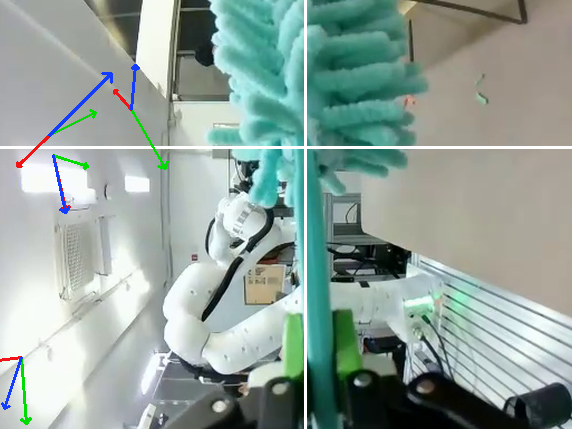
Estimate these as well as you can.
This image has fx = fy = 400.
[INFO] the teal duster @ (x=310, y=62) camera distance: 0.13 m
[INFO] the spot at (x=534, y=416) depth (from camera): 0.49 m
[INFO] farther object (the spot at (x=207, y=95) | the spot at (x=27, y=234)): the spot at (x=207, y=95)
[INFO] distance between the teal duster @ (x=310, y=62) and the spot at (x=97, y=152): 3.80 m
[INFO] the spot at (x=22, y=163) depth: 2.16 m
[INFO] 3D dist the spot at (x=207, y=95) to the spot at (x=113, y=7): 2.19 m
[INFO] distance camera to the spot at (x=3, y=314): 1.86 m
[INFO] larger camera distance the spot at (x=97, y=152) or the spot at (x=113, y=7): the spot at (x=113, y=7)
